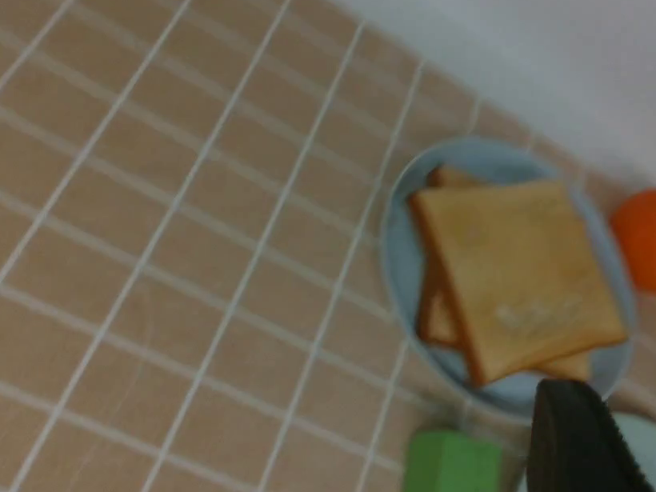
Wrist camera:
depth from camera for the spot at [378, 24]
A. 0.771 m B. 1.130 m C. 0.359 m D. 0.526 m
D
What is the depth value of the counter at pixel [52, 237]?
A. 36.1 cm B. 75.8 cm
A
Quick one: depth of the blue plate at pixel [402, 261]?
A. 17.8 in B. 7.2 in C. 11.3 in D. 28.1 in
A
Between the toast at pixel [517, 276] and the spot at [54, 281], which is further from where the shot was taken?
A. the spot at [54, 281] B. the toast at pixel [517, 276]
B
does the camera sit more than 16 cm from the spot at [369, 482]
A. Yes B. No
A
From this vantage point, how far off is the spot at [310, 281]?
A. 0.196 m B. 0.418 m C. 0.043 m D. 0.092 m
B
